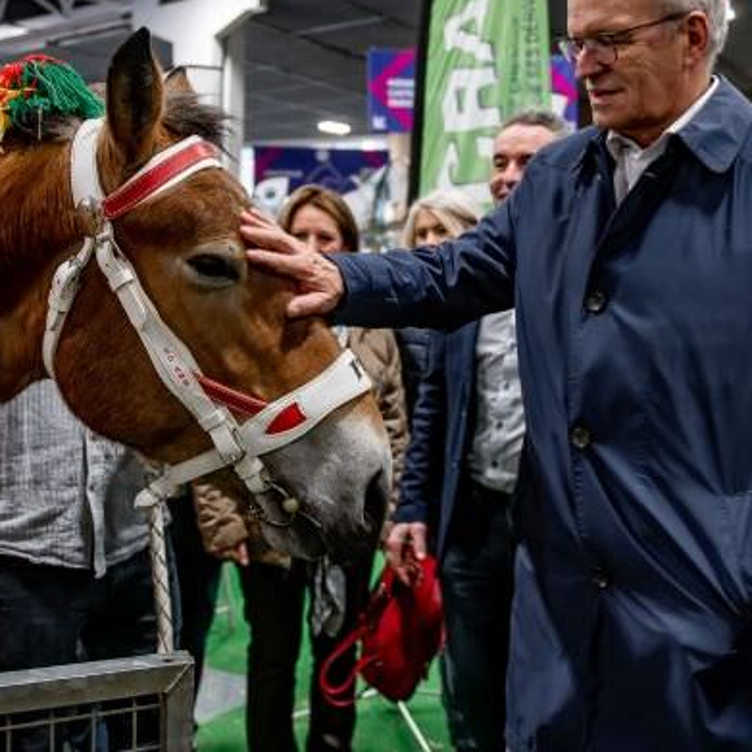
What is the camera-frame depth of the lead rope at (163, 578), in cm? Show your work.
Opposite edges: (155, 503), (166, 655)
Physical size across the line of sight ≈ 20.0 cm
Size in pixels = √((166 - 155)² + (655 - 503)²) = 152 px
Focal length ≈ 1010 px
Distance = focal length · physical size / size in pixels = 1010 · 20.0 / 152 = 132.9 cm
